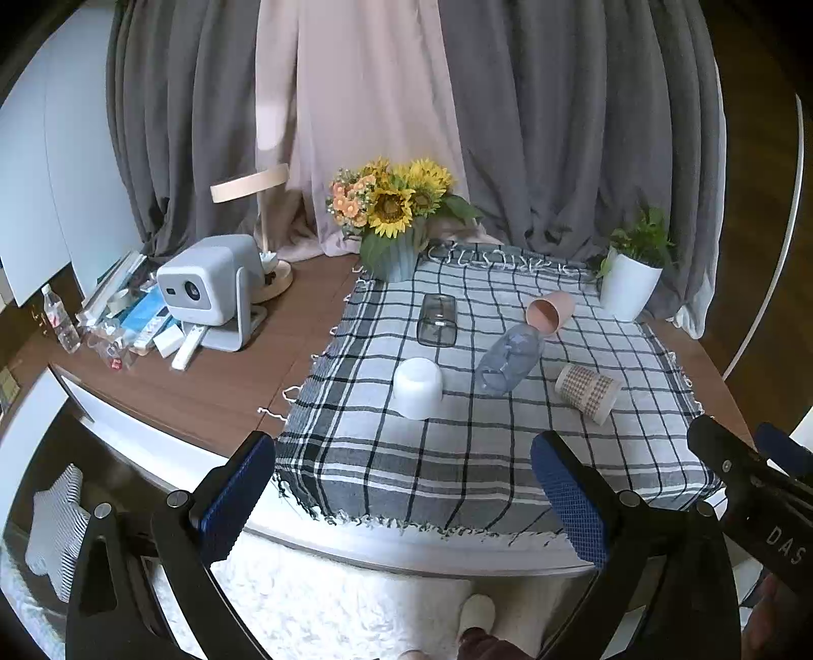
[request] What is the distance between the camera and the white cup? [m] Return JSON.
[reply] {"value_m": 0.386}
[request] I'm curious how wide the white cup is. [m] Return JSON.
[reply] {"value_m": 0.063}
